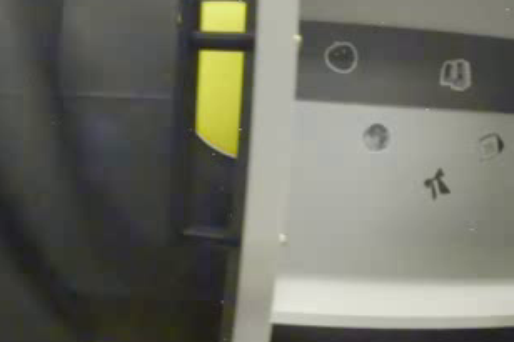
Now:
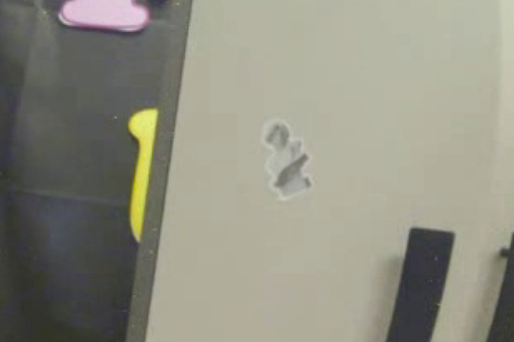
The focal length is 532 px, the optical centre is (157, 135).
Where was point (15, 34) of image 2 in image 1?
out of view
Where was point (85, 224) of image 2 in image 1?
[142, 122]
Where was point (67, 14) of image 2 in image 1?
out of view
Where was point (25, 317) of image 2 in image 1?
[90, 228]
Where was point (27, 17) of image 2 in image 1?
out of view
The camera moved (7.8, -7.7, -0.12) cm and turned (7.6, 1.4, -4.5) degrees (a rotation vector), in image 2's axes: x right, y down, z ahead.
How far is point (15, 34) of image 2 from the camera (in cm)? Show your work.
Same point in image 1: out of view, so can't triangulate
Estimated depth: about 99.6 cm
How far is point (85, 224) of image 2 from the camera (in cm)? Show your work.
Same point in image 1: (142, 122)
Lens distortion: too large to triangulate
Estimated depth: about 92.4 cm
